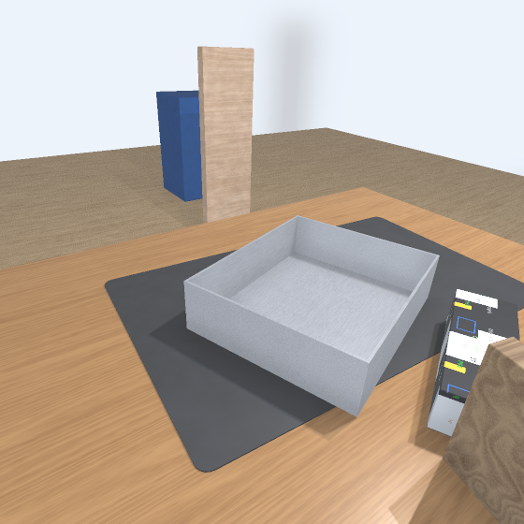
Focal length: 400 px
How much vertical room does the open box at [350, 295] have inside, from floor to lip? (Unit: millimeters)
around 81 mm

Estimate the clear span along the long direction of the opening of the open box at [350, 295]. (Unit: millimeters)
around 313 mm

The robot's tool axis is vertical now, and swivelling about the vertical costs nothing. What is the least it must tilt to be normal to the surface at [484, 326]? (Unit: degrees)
around 0°

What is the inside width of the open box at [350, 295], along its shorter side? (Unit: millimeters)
around 268 mm

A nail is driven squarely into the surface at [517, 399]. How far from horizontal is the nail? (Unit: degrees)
around 0°

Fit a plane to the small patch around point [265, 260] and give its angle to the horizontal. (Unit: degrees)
around 90°

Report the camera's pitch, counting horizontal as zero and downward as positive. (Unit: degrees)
around 29°

